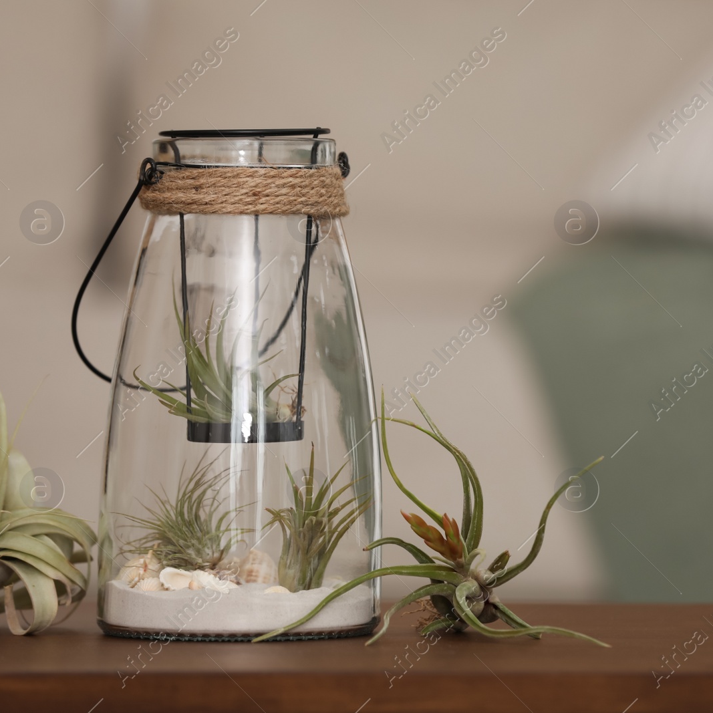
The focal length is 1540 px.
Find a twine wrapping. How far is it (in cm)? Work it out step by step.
Position in the image: (248, 192)
Endpoints: (141, 194), (346, 196)
Size in pixels = √((346 - 141)² + (196 - 194)²) = 205 px
True size ≈ 9.8 cm
Distance = focal length × true size / size in pixels = 1540 × 9.8 / 205 = 73.6 cm
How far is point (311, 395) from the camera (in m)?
0.743
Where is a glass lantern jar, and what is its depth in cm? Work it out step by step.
Position in the image: (239, 402)
Endpoints: (234, 637), (248, 133)
Size in pixels = √((248 - 234)² + (637 - 133)²) = 504 px
True size ≈ 24.1 cm
Distance = focal length × true size / size in pixels = 1540 × 24.1 / 504 = 73.6 cm
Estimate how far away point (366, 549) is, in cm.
73.6
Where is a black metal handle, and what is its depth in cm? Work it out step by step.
Position in the image: (145, 178)
Endpoints: (77, 353), (147, 158)
Size in pixels = √((147 - 77)² + (353 - 158)²) = 207 px
True size ≈ 10.0 cm
Distance = focal length × true size / size in pixels = 1540 × 10.0 / 207 = 74.4 cm
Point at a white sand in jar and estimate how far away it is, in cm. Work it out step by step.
Position in the image: (232, 609)
Endpoints: (106, 609), (371, 609)
Size in pixels = 371 - 106 = 265 px
True size ≈ 12.3 cm
Distance = focal length × true size / size in pixels = 1540 × 12.3 / 265 = 71.5 cm
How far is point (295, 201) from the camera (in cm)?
73.6
